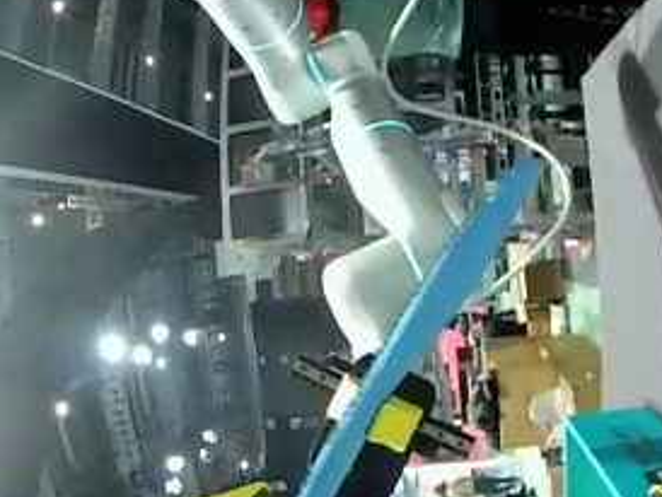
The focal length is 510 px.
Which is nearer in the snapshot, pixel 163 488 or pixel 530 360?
pixel 530 360

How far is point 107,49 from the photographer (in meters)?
5.10

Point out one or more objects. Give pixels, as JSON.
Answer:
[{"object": "insole", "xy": [416, 338]}]

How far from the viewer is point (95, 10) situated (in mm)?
5098

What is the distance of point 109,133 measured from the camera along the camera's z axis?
16.199 feet

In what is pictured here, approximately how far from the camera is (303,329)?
6.44 meters

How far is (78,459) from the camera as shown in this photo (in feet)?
15.54

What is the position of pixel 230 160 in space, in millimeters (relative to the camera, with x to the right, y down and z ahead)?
(-537, -458, 2623)

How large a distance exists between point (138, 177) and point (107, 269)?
1.06 metres

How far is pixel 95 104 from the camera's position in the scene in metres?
4.72

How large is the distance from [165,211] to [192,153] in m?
0.79

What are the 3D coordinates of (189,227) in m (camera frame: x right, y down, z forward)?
(-1.926, -0.306, 6.748)

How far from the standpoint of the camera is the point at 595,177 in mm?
894

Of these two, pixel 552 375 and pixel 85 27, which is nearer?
pixel 552 375

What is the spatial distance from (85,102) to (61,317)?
83.22 inches

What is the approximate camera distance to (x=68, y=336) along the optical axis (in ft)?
16.09

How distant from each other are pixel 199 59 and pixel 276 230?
15.788ft
